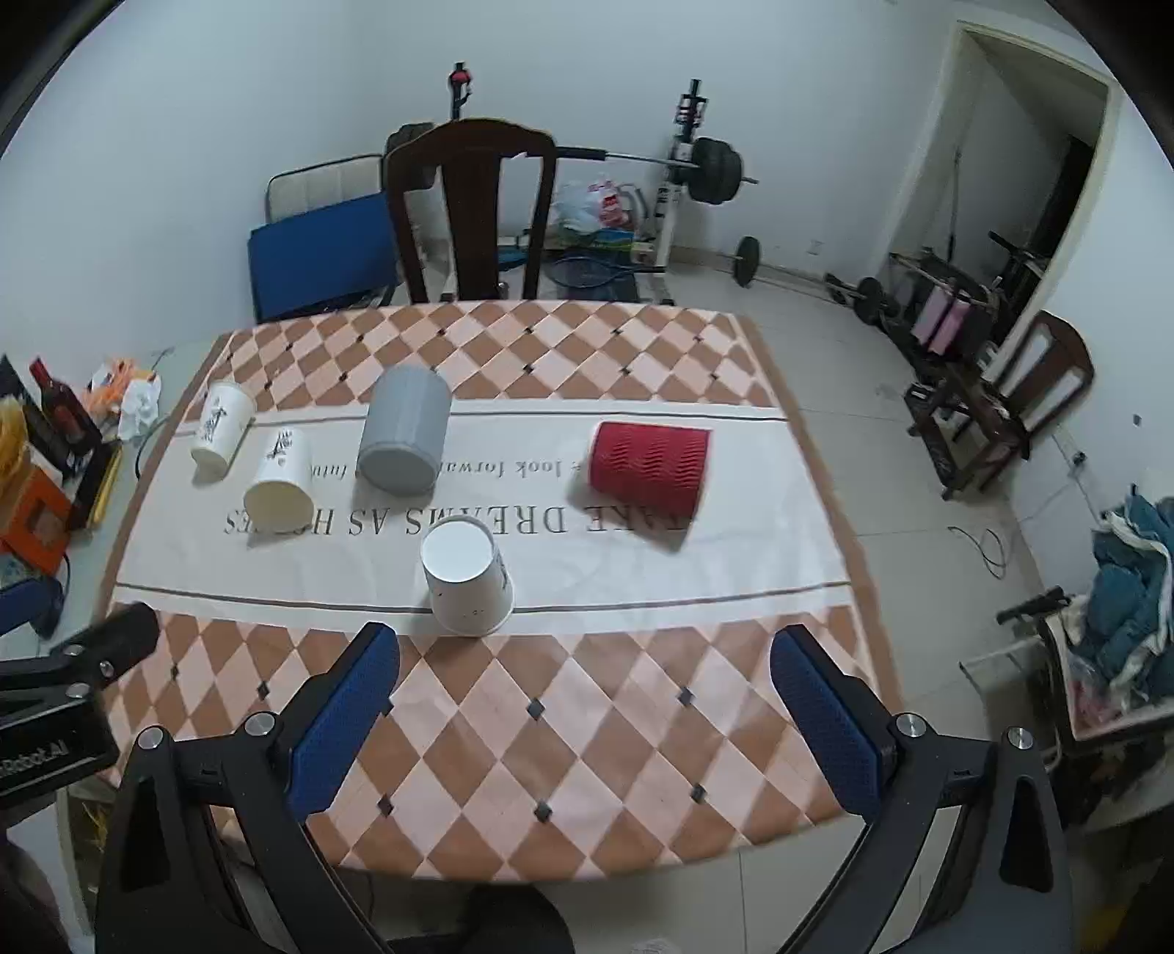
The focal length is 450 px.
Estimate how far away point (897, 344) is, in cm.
222.0
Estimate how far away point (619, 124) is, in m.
1.63
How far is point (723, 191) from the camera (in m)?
1.58
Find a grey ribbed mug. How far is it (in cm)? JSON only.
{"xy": [401, 448], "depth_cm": 37.0}
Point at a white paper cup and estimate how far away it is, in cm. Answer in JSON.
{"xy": [470, 588], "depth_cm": 30.2}
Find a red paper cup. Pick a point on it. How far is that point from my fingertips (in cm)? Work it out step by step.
Where the fingertips would meet: pixel (587, 623), depth ≈ 12.9 cm
Red paper cup: pixel (646, 465), depth ≈ 39.6 cm
Forward = object depth − fingertip depth = 39.6 − 12.9 = 26.7 cm
Right of the fingertips ≈ 5.4 cm
Down from the fingertips ≈ -6.6 cm
Distance = √(forward² + right² + down²) = √(26.7² + 5.4² + (-6.6)²) = 28.0 cm
